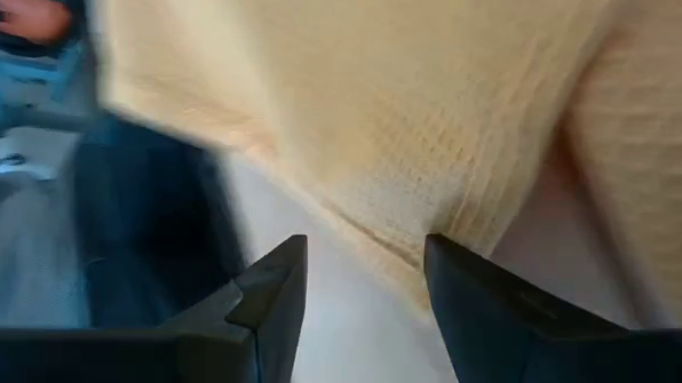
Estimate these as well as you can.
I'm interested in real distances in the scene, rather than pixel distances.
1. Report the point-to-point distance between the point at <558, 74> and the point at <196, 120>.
approx. 15.7 centimeters
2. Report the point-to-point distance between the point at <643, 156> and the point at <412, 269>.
approx. 6.7 centimeters
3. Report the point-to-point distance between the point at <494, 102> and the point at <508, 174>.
approx. 1.9 centimeters
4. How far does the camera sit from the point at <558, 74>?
approx. 8.8 centimeters
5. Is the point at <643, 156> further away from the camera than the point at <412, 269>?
no
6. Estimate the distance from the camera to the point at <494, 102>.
approx. 9.8 centimeters
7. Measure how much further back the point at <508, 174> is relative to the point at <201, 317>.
approx. 4.0 centimeters
